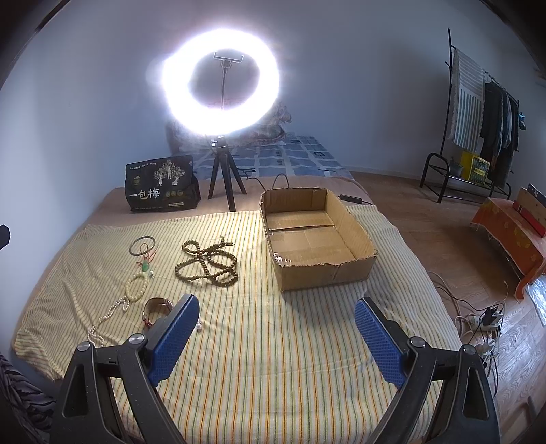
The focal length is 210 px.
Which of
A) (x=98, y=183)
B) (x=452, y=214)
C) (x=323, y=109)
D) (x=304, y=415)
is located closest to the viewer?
(x=304, y=415)

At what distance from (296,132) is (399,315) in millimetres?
1715

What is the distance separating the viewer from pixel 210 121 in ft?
1.44

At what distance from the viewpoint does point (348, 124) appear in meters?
1.59

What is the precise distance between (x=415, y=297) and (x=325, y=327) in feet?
0.62

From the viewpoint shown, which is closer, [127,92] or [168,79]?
[168,79]

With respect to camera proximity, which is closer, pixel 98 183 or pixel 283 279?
pixel 283 279

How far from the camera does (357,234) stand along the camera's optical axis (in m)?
0.38

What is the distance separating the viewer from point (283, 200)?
50.9 cm

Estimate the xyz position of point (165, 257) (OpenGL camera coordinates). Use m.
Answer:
(-0.226, -0.042, -0.392)

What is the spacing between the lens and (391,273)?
1.183 ft

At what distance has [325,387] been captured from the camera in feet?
0.68

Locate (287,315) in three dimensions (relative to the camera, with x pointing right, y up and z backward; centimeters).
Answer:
(2.0, -11.6, -29.8)

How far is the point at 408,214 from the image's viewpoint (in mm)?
1229

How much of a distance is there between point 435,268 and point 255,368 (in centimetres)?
100.1

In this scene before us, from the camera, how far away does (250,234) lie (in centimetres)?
45.7

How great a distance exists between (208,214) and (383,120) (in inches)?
72.20

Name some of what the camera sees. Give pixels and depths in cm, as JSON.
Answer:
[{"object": "cardboard box", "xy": [355, 273], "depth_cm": 32.0}, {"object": "striped bedcloth", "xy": [273, 342], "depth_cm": 26.2}]
